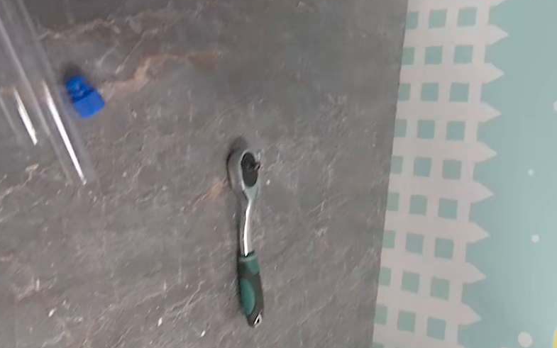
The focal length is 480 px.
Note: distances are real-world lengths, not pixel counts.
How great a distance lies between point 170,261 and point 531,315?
1.846ft

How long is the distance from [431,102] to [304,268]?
0.391 m

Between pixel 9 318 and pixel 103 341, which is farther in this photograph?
pixel 103 341

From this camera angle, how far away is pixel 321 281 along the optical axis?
1.912 ft

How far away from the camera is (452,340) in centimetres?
72.8

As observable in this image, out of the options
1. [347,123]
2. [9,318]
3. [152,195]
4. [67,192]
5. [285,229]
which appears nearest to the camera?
[9,318]

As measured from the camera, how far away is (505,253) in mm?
696

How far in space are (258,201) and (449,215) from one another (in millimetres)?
417

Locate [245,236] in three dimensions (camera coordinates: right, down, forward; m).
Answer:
(-0.027, 0.051, 0.423)

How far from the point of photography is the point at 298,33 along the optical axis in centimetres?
49.0

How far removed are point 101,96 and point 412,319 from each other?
0.635m

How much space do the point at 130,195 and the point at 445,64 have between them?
60.9cm

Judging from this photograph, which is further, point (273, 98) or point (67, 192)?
point (273, 98)

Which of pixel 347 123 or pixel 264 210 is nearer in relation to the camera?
pixel 264 210

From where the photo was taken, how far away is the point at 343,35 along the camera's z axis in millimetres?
575

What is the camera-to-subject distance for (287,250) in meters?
0.504

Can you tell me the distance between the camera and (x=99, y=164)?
30.7cm

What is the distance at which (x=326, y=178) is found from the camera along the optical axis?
0.570 metres

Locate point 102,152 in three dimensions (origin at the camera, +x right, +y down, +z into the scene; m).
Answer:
(-0.107, -0.013, 0.308)

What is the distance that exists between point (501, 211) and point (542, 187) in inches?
2.68

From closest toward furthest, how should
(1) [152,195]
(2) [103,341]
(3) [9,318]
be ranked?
(3) [9,318]
(2) [103,341]
(1) [152,195]

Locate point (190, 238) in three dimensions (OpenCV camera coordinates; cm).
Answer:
(-6.6, 4.7, 38.1)

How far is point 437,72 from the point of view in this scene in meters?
0.775
